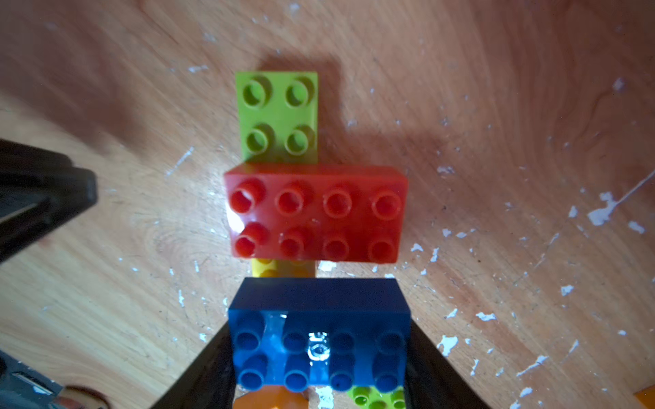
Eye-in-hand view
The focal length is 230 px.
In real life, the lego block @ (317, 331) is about 0.061 metres long.
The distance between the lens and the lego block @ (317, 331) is 0.081 metres.
